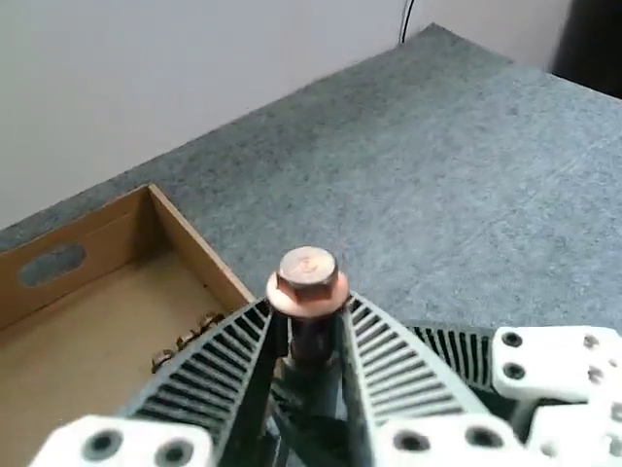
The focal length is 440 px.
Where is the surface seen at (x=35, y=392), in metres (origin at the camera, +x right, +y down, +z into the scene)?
(-0.180, 0.111, 0.297)

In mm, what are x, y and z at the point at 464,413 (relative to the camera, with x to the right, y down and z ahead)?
(28, 32, 77)

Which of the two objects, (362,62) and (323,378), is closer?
(323,378)

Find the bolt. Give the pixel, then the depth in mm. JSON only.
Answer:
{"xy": [308, 282], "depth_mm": 113}

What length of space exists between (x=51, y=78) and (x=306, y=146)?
0.816ft

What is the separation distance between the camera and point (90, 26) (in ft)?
1.21

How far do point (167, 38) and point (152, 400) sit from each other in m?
0.41

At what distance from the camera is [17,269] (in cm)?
31.7

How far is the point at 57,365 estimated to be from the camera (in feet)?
1.01

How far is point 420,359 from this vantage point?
0.295ft

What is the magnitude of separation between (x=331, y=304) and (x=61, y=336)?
11.23 inches

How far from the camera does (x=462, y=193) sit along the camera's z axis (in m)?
0.44

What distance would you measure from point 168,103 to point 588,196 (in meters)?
0.43

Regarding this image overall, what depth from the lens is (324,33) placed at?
560mm

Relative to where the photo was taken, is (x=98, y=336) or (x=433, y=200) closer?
(x=98, y=336)

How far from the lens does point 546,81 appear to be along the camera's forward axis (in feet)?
1.97

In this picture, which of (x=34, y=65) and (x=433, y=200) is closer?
(x=34, y=65)

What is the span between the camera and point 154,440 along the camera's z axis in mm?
69
